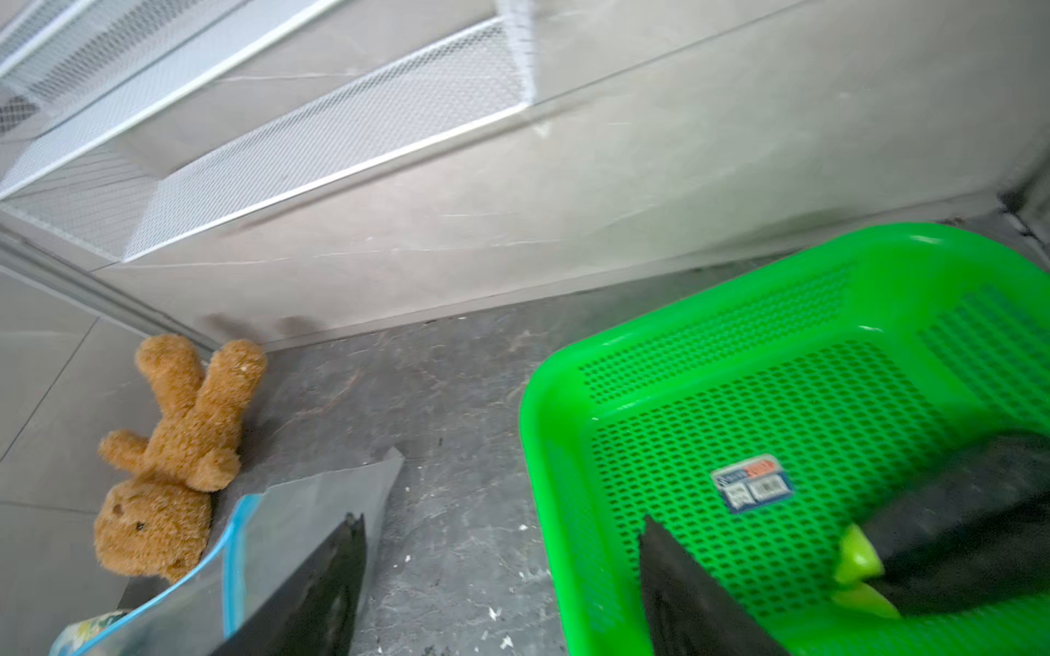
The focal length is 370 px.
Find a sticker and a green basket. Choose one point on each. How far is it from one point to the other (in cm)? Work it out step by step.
Sticker: pixel (752, 484), depth ≈ 32.1 cm
Green basket: pixel (862, 356), depth ≈ 33.8 cm
Gap in the image plane ≈ 15.2 cm
Depth gap = 33.8 - 32.1 = 1.7 cm
Total distance = √(gap in the image plane² + depth gap²) = √(15.2² + 1.7²) = 15.3 cm
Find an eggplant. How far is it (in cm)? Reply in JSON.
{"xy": [873, 545], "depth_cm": 26.3}
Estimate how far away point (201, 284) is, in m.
0.580
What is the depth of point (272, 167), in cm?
29.9
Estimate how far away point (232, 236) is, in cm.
49.1
